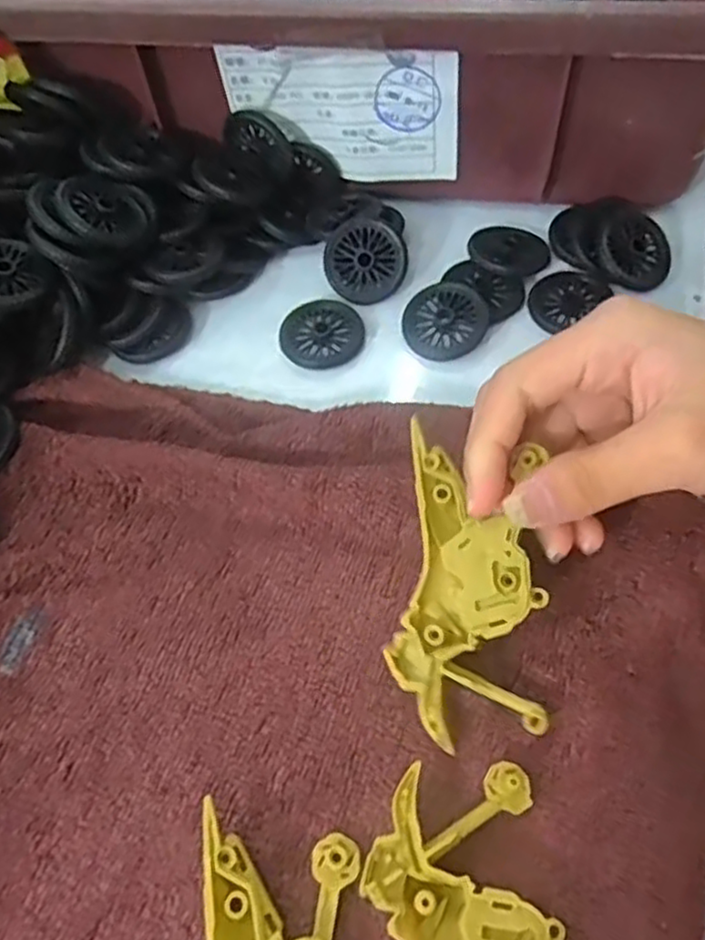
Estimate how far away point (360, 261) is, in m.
0.323
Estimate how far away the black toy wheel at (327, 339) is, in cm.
32.0
